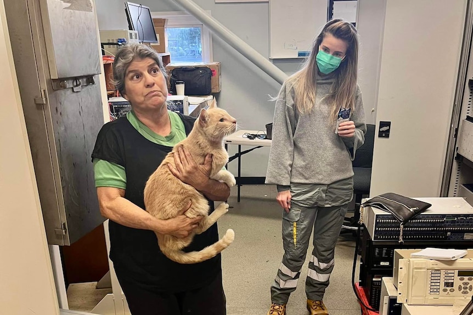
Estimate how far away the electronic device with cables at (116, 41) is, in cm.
230.9
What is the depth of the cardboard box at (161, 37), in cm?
350.4
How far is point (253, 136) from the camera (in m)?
2.785
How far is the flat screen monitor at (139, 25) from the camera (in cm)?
275.4
